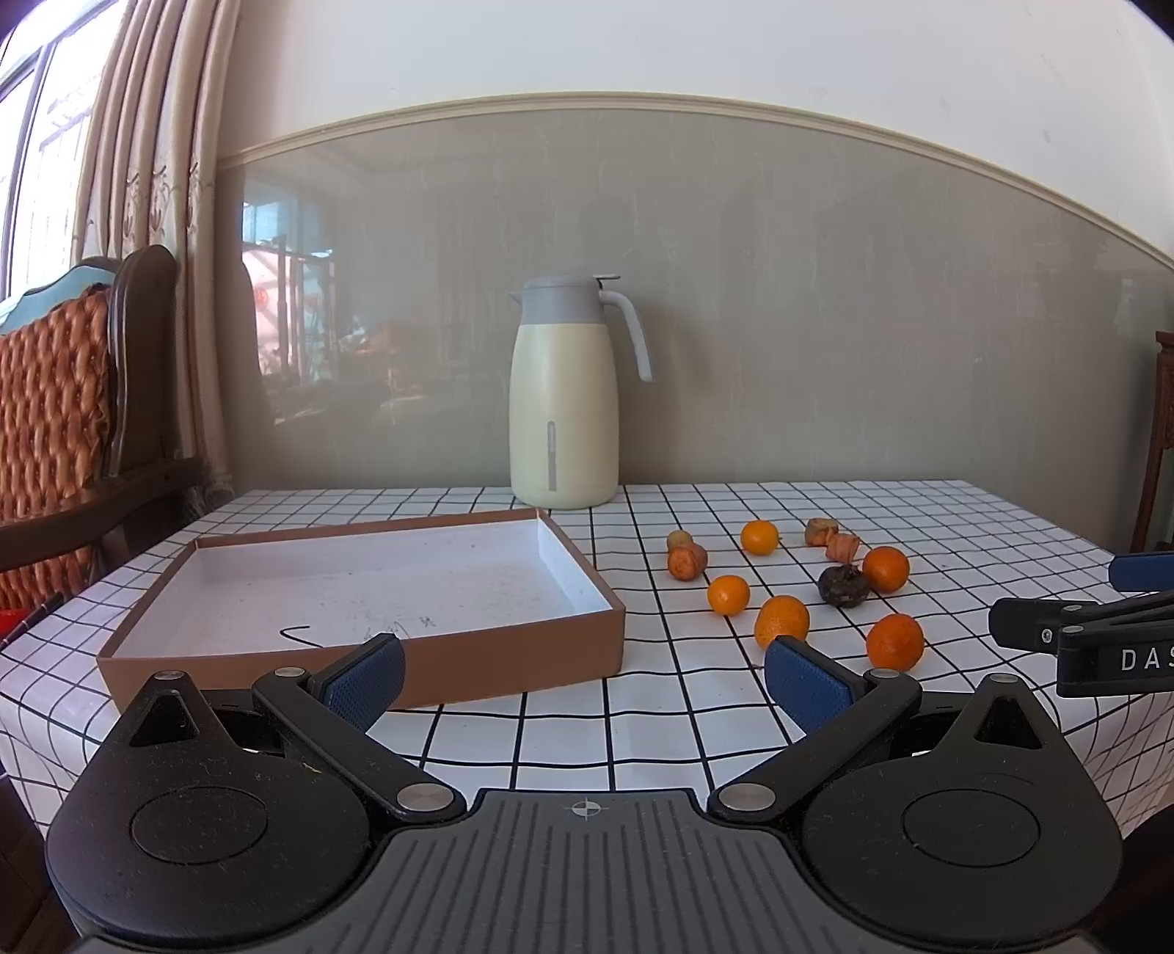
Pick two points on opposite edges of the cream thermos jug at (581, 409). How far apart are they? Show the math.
Real size ≈ 26.4 cm
Opposite edges: (581, 277), (581, 506)
Apparent size = 506 - 277 = 229 px
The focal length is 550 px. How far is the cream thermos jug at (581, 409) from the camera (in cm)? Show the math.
Distance = focal length * real size / apparent size = 550 * 26.4 / 229 = 63.4 cm
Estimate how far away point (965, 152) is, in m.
0.63
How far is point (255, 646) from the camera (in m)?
0.33
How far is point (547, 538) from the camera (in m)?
0.47
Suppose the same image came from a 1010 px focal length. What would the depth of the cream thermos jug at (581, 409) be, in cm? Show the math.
Distance = focal length * real size / apparent size = 1010 * 26.4 / 229 = 116.4 cm
